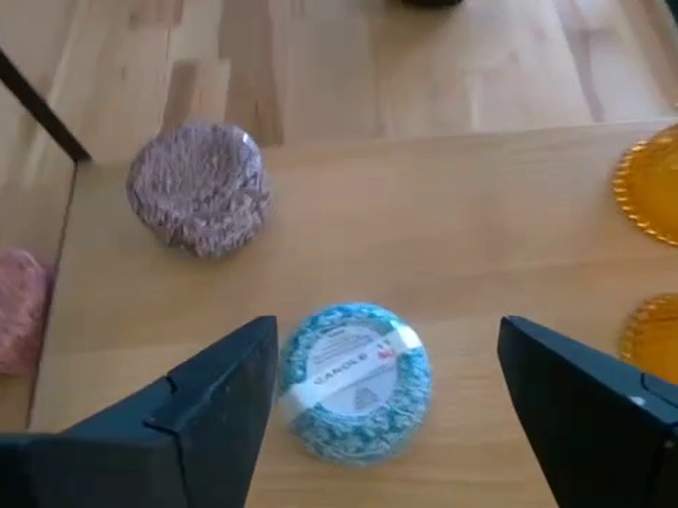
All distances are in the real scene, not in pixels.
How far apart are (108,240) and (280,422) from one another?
130 mm

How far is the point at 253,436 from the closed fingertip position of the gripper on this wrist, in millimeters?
41

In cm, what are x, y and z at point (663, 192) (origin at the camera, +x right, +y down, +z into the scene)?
(16.0, -3.0, 21.7)

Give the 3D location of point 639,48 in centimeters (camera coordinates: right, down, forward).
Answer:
(24.4, -16.7, 35.8)

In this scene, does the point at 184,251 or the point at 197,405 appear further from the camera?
the point at 184,251

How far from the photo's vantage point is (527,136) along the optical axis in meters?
0.260

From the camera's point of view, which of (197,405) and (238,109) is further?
(238,109)

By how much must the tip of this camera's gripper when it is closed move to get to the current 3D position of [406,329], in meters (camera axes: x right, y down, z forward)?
(0.011, 0.010, 0.063)

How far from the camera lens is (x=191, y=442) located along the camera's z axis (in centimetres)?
6.1

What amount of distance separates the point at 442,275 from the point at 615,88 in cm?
24.3

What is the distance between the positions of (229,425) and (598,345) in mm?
191

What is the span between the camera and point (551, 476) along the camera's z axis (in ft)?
0.274

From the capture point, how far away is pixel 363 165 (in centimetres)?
25.3

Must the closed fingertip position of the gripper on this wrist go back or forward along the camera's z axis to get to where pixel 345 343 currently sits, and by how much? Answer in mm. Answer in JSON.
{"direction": "forward", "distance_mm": 59}

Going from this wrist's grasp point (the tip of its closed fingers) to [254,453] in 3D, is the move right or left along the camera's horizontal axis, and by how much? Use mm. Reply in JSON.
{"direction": "left", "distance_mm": 30}

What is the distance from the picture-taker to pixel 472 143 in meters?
0.259

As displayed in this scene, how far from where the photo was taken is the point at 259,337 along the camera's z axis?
0.091 metres

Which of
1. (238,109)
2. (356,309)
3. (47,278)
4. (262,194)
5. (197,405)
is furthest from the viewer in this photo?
(238,109)

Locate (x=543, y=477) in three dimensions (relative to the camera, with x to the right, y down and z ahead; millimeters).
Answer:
(84, 92, 183)

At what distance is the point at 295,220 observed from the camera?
238 mm

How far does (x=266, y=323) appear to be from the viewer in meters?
0.099

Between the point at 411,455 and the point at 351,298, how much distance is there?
0.074 meters

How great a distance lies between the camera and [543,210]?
23.8 centimetres

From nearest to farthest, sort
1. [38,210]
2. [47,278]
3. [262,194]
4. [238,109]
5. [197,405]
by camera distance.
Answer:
[197,405]
[262,194]
[47,278]
[38,210]
[238,109]

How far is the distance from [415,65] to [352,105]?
64 mm

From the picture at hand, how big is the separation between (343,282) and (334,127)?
148mm

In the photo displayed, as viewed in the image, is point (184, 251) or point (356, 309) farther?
point (184, 251)
